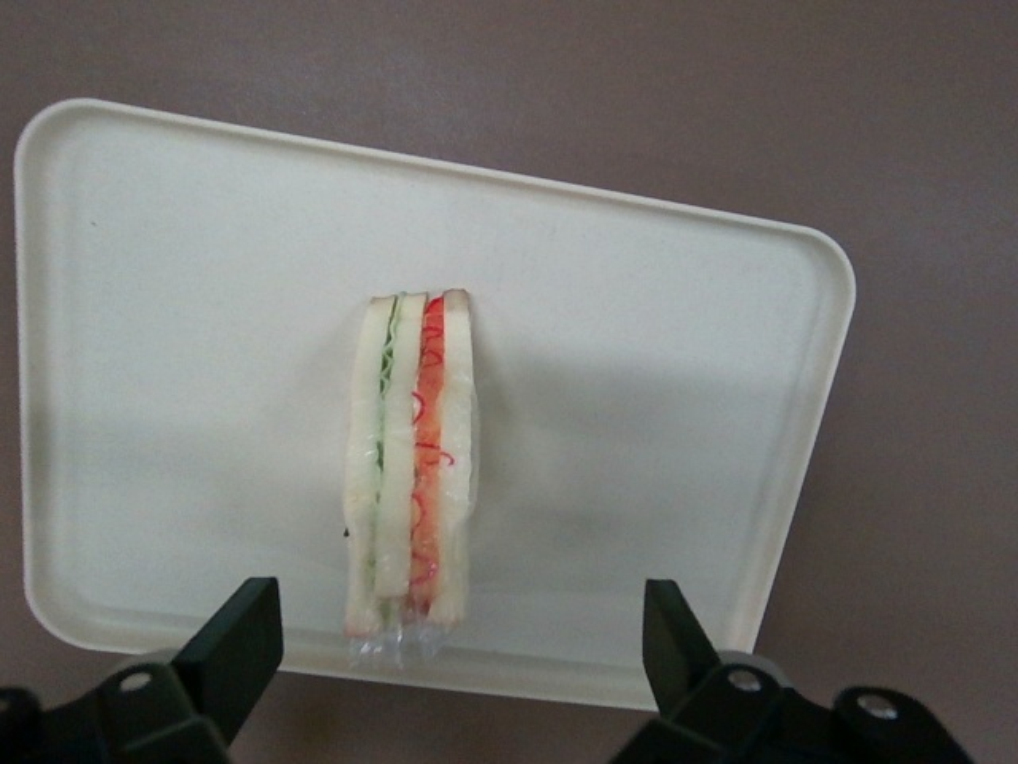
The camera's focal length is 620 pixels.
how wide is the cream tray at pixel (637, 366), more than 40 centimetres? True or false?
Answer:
False
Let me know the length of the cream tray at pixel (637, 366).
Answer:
About 38.8 centimetres
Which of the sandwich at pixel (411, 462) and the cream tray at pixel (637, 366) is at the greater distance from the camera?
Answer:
The cream tray
